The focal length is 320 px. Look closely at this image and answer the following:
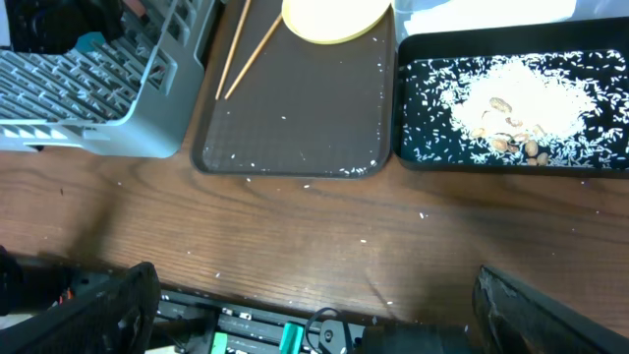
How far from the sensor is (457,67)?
1.387ft

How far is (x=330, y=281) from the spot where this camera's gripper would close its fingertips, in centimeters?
29.3

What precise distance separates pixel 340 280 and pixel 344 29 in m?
0.373

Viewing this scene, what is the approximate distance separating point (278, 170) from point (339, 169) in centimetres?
8.6

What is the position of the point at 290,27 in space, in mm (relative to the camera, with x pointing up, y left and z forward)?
(242, 35, 519)

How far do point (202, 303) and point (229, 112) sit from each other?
0.929 feet

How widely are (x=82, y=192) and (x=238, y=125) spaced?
30.3 centimetres

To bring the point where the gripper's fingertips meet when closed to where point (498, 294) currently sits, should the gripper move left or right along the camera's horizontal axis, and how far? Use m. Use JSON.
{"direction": "right", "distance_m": 0.049}

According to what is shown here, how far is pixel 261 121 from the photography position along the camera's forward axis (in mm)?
484

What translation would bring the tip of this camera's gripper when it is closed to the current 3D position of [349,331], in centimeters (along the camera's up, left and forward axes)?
(-12.9, -4.0, 23.9)

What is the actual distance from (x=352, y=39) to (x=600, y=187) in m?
0.364

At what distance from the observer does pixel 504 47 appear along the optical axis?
0.405 meters

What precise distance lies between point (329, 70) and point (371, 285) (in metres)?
0.312

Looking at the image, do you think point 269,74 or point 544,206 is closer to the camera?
point 544,206

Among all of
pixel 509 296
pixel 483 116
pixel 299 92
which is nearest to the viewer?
pixel 509 296

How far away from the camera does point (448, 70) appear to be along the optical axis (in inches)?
16.73

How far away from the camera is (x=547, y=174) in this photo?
1.132 ft

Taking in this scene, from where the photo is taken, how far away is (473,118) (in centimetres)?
39.1

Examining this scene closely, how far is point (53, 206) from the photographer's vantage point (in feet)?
1.805

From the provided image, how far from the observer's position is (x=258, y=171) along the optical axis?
45.3cm

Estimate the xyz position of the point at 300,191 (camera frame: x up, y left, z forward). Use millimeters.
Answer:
(-21, 15, 425)

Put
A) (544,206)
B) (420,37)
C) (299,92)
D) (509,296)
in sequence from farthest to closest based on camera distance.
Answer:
(299,92)
(420,37)
(544,206)
(509,296)

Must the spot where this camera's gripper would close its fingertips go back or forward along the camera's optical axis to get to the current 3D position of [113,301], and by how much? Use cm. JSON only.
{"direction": "back", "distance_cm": 1.9}

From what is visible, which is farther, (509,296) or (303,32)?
(303,32)

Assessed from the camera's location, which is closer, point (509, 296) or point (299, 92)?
point (509, 296)

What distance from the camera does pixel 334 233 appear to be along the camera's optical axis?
0.392 metres

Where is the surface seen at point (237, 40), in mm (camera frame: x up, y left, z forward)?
(238, 131, 562)
